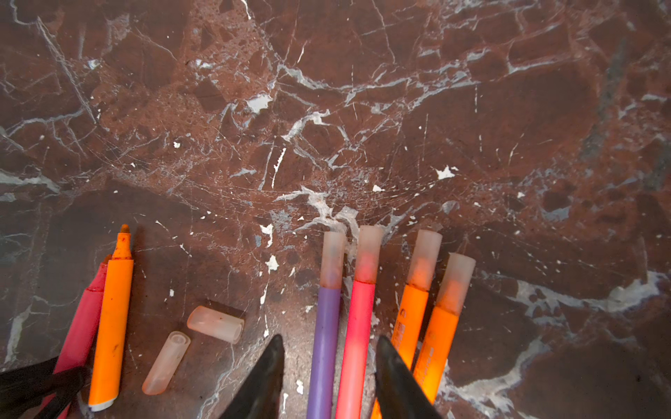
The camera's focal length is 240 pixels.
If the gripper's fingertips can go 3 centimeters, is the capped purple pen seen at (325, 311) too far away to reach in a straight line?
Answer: yes
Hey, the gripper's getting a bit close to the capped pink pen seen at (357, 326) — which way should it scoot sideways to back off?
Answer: left
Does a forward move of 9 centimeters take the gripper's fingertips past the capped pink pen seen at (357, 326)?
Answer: yes
